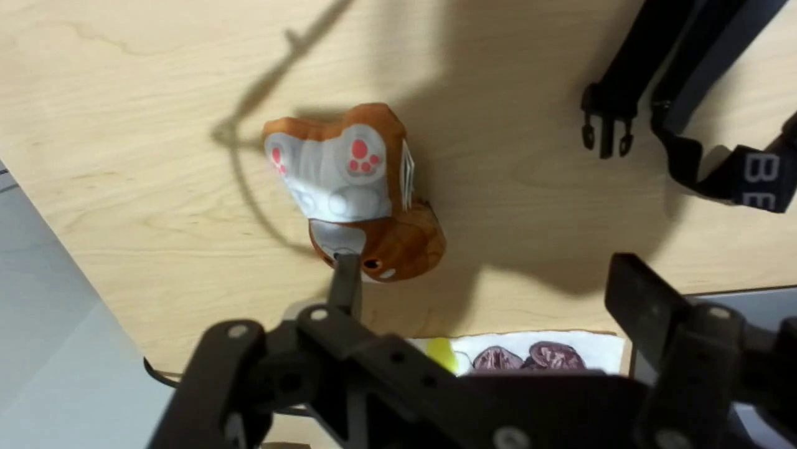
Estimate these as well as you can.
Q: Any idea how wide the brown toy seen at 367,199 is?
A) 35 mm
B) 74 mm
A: B
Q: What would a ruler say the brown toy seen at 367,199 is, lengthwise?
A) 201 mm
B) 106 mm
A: B
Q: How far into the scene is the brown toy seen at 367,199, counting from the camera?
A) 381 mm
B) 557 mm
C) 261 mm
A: C
